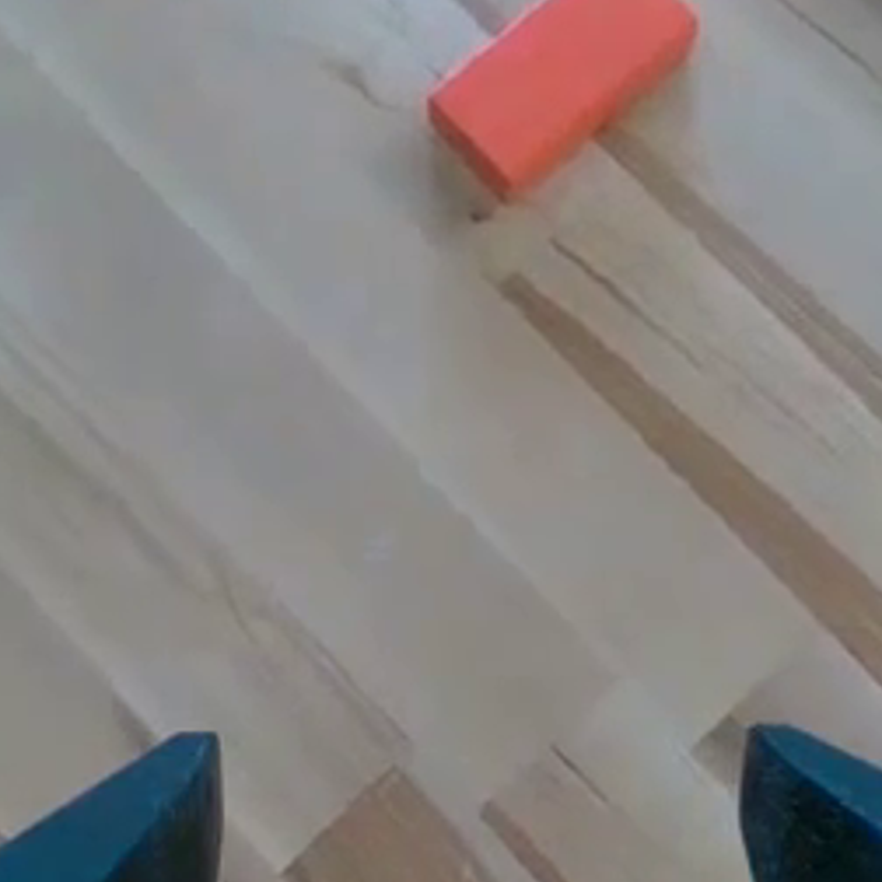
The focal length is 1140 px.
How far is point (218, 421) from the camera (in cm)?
28.2
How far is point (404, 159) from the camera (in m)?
0.285
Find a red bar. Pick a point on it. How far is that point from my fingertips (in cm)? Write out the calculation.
Where the fingertips would meet: pixel (493, 773), depth ~ 10.9 cm
Red bar: pixel (565, 75), depth ~ 26.9 cm
Forward = object depth - fingertip depth = 26.9 - 10.9 = 16.0 cm
Right of the fingertips ~ 3.3 cm
Down from the fingertips ~ -13.8 cm
Straight-line distance = sqrt(forward**2 + right**2 + down**2) = sqrt(16.0**2 + 3.3**2 + (-13.8)**2) = 21.4 cm
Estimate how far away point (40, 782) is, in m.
0.277
